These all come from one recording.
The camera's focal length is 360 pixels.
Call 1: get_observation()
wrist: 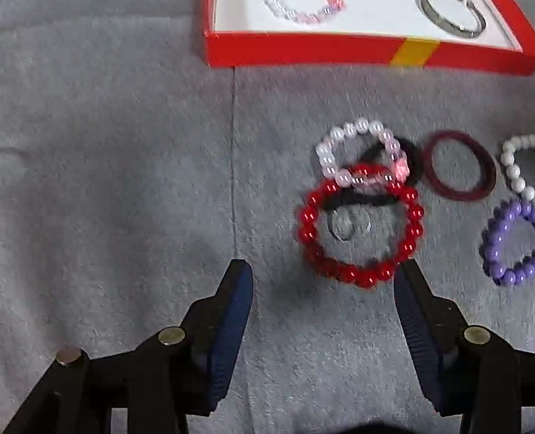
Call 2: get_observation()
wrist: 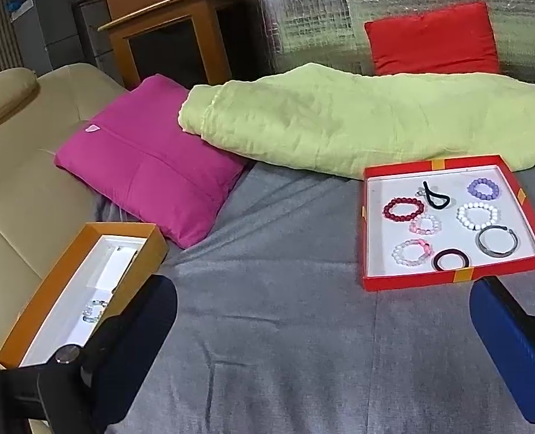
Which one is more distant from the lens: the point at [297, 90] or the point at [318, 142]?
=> the point at [297, 90]
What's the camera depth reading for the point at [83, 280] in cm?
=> 59.5 cm
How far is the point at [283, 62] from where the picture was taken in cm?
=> 117.9 cm
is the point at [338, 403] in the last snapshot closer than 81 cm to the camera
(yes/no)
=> yes
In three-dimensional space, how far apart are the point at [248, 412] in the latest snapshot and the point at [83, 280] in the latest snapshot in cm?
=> 39.7 cm
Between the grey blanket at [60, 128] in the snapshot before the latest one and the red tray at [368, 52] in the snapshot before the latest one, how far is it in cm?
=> 19.5 cm
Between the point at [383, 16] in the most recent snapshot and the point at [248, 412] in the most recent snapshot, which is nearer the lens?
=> the point at [248, 412] in the most recent snapshot
